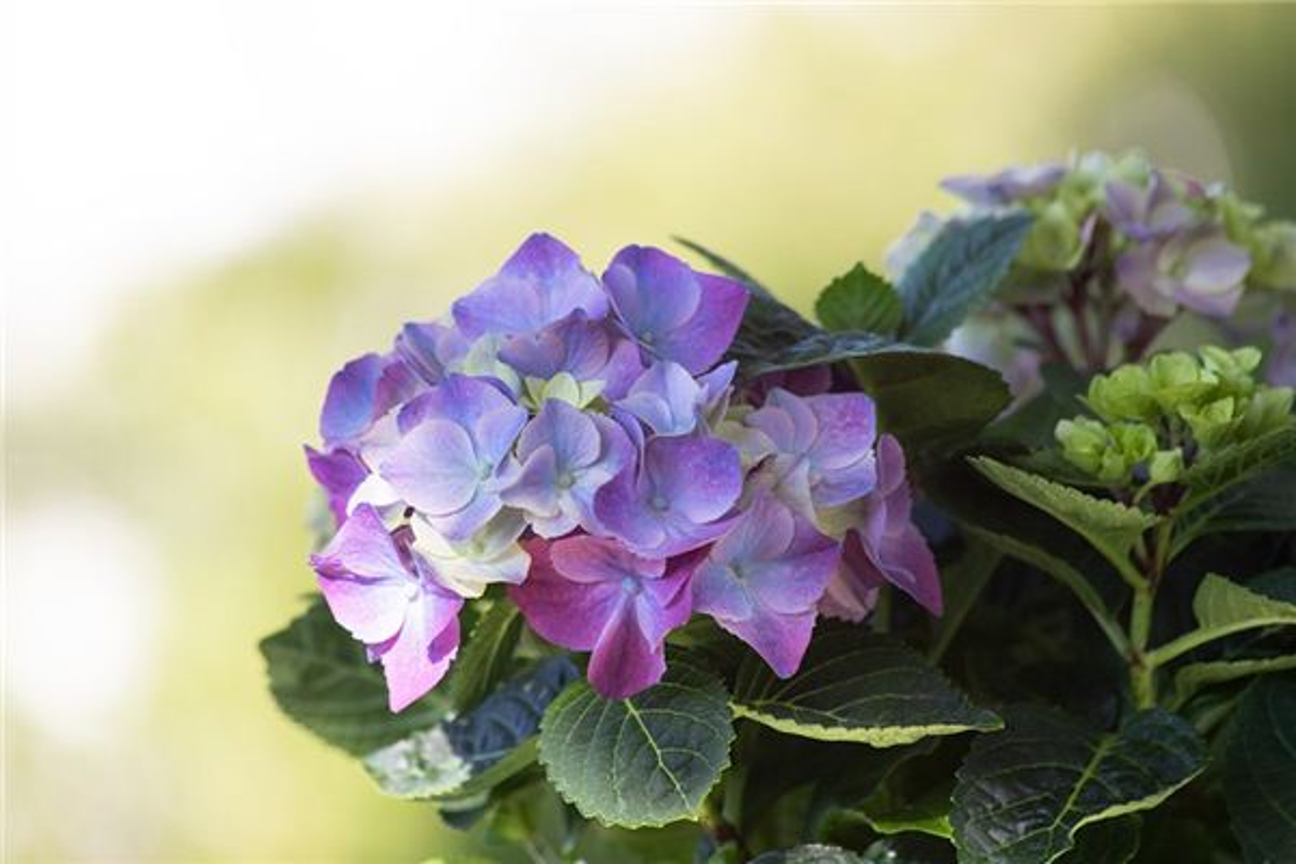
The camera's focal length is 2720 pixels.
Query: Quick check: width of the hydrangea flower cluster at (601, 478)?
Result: 13.2 cm.
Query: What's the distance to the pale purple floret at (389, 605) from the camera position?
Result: 60.8 cm.
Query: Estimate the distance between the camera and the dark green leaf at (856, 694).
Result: 60.6 cm.
